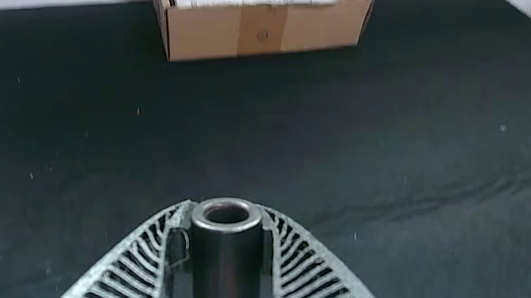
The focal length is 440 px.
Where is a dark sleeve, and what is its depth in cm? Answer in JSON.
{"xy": [226, 271], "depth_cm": 11.6}
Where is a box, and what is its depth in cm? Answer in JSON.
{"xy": [256, 29], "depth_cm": 38.0}
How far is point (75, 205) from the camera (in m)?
0.270
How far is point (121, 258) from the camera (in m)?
0.101
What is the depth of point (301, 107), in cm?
35.6
